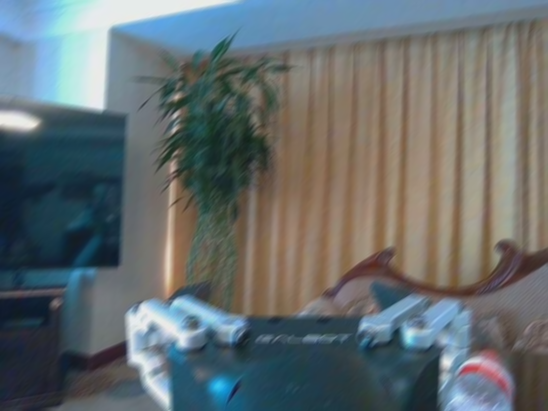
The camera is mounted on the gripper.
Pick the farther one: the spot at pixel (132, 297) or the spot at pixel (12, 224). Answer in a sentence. The spot at pixel (132, 297) lies farther out.
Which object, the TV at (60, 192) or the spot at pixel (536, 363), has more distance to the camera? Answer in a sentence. The TV at (60, 192) is more distant.
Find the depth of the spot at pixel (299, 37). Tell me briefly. Depth: 2.35 m.
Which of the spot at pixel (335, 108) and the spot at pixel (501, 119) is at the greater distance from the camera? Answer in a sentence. I think the spot at pixel (335, 108).
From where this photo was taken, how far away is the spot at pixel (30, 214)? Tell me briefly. Approximately 1.82 m.
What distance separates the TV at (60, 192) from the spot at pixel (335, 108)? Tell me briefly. Looks like 1.88 m.
